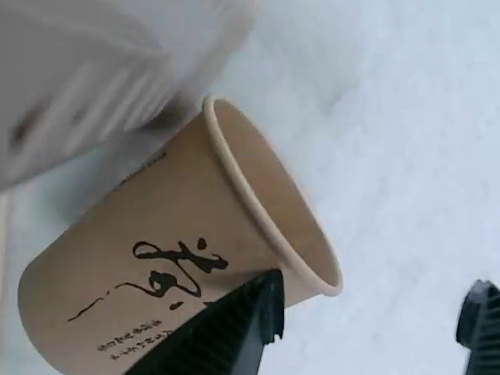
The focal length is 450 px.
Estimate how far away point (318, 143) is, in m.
0.184
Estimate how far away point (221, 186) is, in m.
0.114
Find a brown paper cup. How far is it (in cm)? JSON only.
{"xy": [215, 214], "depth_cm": 11.6}
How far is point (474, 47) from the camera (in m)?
0.180
